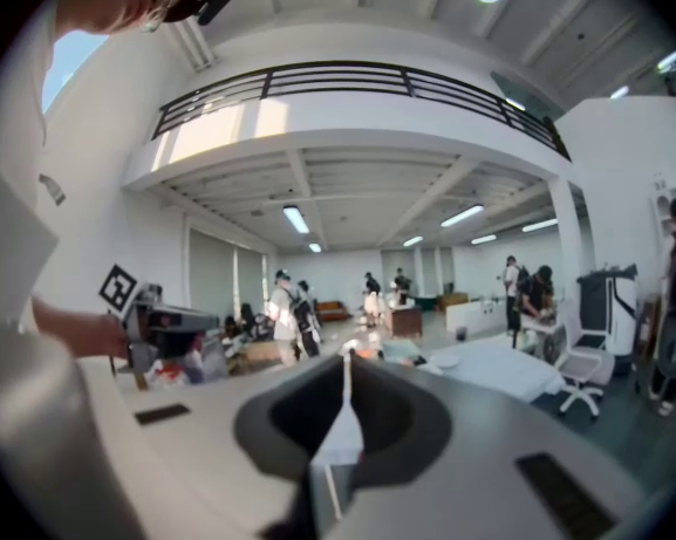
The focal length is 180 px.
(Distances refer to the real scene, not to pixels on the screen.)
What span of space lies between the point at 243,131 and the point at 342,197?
5.021 feet

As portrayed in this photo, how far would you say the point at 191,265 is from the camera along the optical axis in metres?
2.63

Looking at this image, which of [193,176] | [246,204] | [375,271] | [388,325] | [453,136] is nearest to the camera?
[453,136]

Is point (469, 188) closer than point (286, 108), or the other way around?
point (286, 108)

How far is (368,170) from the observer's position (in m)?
2.10

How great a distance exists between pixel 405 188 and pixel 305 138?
1959 mm

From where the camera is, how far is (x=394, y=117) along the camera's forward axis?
1126mm

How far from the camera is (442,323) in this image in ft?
14.58

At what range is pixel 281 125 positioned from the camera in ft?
3.71

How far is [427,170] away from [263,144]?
203.3 centimetres

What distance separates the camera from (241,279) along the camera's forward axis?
4.36 meters

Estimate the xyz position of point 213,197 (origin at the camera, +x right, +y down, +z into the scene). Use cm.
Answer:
(-196.2, -113.1, 235.7)

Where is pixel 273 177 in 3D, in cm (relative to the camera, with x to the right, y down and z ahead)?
(-86.1, -121.8, 211.3)

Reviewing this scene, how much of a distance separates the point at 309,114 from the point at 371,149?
823mm

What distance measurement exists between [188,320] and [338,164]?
2.23 metres

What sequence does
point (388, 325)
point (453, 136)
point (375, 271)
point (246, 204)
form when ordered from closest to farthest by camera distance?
point (453, 136) < point (246, 204) < point (388, 325) < point (375, 271)

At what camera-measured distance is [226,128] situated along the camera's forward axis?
3.719ft

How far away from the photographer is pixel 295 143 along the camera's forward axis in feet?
4.13

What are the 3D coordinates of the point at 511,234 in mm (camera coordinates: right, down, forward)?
(5005, -1020, 3736)

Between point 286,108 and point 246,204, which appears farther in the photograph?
point 246,204

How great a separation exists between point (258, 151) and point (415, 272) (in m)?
5.07

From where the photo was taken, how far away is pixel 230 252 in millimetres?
3884

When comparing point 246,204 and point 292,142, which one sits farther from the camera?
point 246,204
